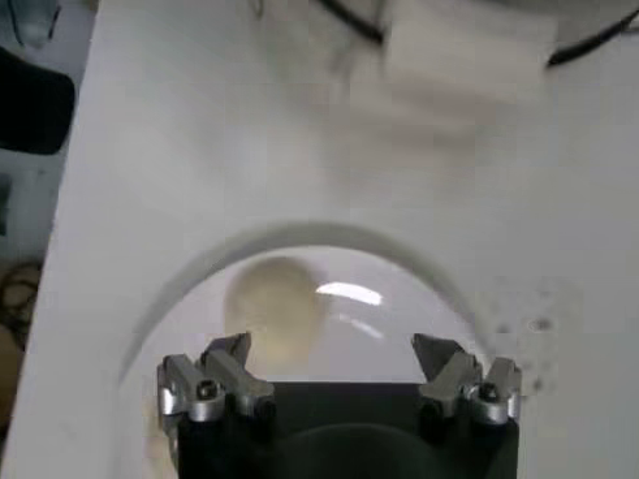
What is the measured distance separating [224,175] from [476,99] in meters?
0.228

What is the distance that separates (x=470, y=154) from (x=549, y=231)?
10.5cm

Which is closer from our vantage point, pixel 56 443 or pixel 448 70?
pixel 448 70

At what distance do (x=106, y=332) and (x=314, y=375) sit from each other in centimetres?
17.6

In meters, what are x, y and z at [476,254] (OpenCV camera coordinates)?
(0.145, 0.014, 0.400)

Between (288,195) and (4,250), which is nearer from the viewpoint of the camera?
(288,195)

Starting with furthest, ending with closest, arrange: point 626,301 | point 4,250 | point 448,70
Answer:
point 4,250 → point 626,301 → point 448,70

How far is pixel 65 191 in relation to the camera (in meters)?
0.358

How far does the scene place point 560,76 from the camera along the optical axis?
0.432 metres

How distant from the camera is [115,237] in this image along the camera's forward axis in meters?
0.360

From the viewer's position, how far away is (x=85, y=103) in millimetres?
370

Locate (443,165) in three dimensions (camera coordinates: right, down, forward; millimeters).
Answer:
(116, -69, 406)

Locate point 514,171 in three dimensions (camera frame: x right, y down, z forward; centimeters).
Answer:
(18.6, -6.5, 41.4)

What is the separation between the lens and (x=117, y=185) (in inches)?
14.38

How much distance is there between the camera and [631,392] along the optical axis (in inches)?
15.83

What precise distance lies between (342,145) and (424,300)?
0.156m

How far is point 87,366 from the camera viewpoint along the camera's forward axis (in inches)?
13.56

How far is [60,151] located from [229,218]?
65.0 cm

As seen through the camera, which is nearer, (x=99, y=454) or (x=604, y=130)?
(x=99, y=454)

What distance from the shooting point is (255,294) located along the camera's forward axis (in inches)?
13.98

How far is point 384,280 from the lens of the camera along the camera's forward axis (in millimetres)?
366

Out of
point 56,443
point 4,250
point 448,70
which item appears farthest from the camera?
point 4,250

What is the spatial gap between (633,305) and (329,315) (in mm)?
294
